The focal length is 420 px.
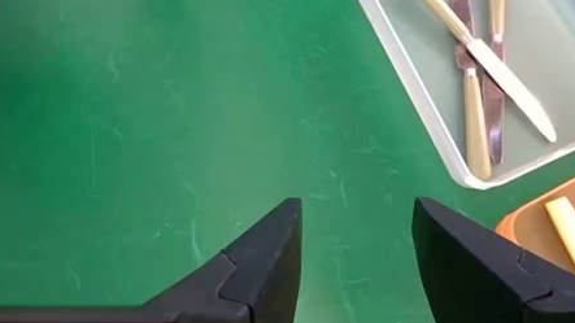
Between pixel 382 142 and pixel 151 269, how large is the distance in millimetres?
233

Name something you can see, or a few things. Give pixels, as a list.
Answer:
- orange tray (525, 218)

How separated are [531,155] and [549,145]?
19mm

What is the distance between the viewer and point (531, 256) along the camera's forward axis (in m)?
0.07

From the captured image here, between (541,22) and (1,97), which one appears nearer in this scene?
(541,22)

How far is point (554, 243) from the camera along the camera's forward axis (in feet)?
1.10

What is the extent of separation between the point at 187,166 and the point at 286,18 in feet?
0.57

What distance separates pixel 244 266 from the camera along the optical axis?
0.229ft

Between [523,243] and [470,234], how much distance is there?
0.31m

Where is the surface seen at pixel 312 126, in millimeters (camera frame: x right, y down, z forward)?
(24, -33, 393)

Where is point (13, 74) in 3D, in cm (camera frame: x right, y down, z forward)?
(-27.8, -8.9, 45.2)

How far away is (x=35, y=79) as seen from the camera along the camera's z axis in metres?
0.45

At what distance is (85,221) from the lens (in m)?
0.40

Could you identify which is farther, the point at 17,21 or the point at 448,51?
the point at 17,21

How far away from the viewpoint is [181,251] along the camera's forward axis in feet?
1.26

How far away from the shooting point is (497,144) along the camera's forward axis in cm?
36.1

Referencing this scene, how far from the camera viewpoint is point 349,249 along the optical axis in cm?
36.2
